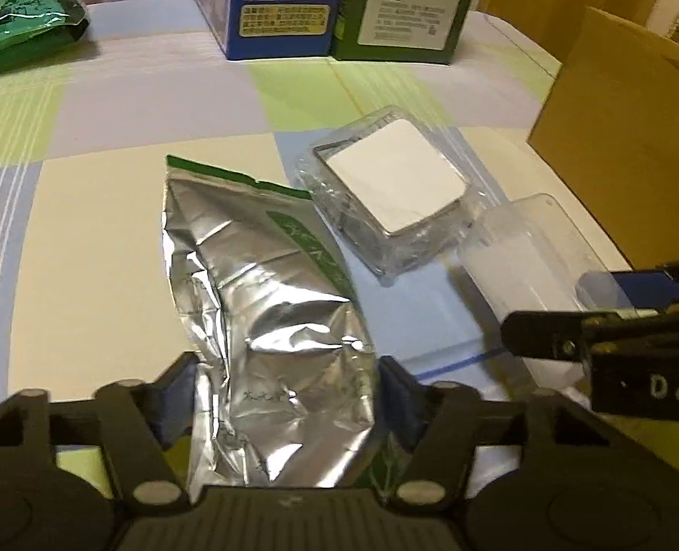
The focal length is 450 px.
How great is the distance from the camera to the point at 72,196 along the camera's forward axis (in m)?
0.21

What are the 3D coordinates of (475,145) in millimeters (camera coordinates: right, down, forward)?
(102, -95, 315)

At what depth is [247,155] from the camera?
255 millimetres

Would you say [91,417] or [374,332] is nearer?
[91,417]

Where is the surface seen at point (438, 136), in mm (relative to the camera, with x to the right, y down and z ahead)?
(73, -99, 311)

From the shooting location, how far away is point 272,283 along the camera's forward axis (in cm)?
14.0

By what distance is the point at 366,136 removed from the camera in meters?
0.23

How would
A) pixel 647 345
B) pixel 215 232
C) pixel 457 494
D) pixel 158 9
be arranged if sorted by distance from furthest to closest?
pixel 158 9 > pixel 215 232 > pixel 647 345 > pixel 457 494

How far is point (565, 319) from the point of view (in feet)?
0.47

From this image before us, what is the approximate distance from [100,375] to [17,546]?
0.13 meters

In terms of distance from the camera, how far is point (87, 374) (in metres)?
0.16

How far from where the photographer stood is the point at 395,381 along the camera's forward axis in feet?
0.40

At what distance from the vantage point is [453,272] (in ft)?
0.76

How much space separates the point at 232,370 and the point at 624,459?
0.11 metres

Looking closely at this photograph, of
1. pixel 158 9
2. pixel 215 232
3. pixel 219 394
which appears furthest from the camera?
pixel 158 9

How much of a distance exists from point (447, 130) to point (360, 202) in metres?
0.15

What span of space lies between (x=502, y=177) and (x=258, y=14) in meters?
0.22

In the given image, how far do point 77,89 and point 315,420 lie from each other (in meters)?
0.29

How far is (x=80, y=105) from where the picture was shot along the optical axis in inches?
10.04

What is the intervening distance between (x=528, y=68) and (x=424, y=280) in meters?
0.38

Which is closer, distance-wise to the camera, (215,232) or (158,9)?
(215,232)

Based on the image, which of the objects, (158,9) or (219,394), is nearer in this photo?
(219,394)

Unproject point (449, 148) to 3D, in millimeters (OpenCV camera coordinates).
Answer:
(79, -89, 304)
